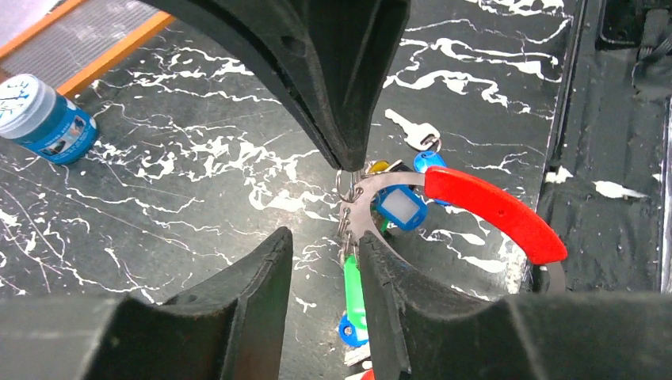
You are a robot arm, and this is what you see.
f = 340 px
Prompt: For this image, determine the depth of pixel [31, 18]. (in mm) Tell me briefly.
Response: The camera is separated from pixel [31, 18] by 508mm.

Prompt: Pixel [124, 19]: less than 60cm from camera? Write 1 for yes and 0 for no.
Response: 1

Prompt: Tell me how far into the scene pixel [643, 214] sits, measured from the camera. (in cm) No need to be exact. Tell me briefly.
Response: Pixel [643, 214] lies at roughly 22cm from the camera.

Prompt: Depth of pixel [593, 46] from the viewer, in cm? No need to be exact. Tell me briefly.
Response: From the viewpoint of this photo, pixel [593, 46] is 29cm away.

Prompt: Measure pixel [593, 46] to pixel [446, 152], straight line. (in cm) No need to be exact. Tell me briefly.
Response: Pixel [593, 46] and pixel [446, 152] sit about 16cm from each other.

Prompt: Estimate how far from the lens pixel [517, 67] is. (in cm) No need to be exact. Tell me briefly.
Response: Relative to the camera, pixel [517, 67] sits at a depth of 29cm.

